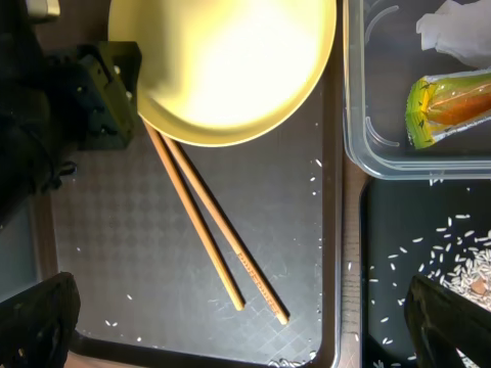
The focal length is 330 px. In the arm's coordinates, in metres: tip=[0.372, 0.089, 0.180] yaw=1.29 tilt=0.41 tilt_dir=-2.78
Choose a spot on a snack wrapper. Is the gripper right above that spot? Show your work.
Snack wrapper: at (457, 100)
Spot straight below the gripper: (295, 203)
Gap right in the image ≈ 0.106 m
Gap up in the image ≈ 0.079 m
Image right, in the arm's axes = (cos(yaw), sin(yaw)) = (cos(1.29), sin(1.29)) = (0.277, 0.961)
Image up, in the arm's axes = (-sin(yaw), cos(yaw)) = (-0.961, 0.277)
Move = gap right · image right + gap up · image up = 0.106 · (0.277, 0.961) + 0.079 · (-0.961, 0.277) = (-0.047, 0.124) m
New position = tip + move = (0.372, 0.089) + (-0.047, 0.124) = (0.325, 0.213) m
Distance to move = √((-0.047)² + 0.124²) = 0.133 m
Lined up (within 0.02 m)? 0.133 ≥ 0.02, so no
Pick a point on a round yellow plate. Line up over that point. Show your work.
Round yellow plate: at (234, 52)
Spot straight below the gripper: (295, 203)
Gap right in the image ≈ -0.052 m
Gap up in the image ≈ 0.122 m
Image right, in the arm's axes = (cos(yaw), sin(yaw)) = (cos(1.29), sin(1.29)) = (0.277, 0.961)
Image up, in the arm's axes = (-sin(yaw), cos(yaw)) = (-0.961, 0.277)
Move = gap right · image right + gap up · image up = -0.052 · (0.277, 0.961) + 0.122 · (-0.961, 0.277) = (-0.132, -0.016) m
New position = tip + move = (0.372, 0.089) + (-0.132, -0.016) = (0.240, 0.073) m
Distance to move = √((-0.132)² + (-0.016)²) = 0.133 m
Lined up before the move (within 0.02 m)? 0.133 ≥ 0.02, so no
